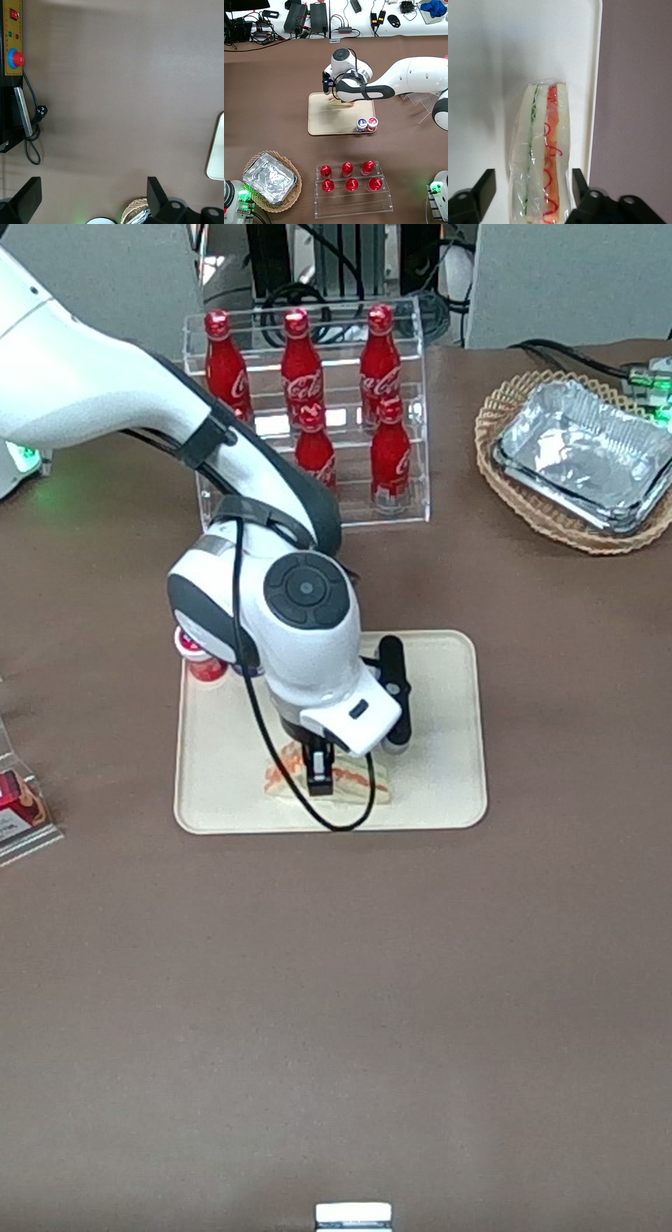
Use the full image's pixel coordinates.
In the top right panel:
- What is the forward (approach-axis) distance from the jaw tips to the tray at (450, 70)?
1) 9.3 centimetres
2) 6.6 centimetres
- 2
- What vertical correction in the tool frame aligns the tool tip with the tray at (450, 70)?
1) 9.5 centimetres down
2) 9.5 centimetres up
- 2
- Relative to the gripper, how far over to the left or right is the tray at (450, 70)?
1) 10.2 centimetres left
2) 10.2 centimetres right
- 1
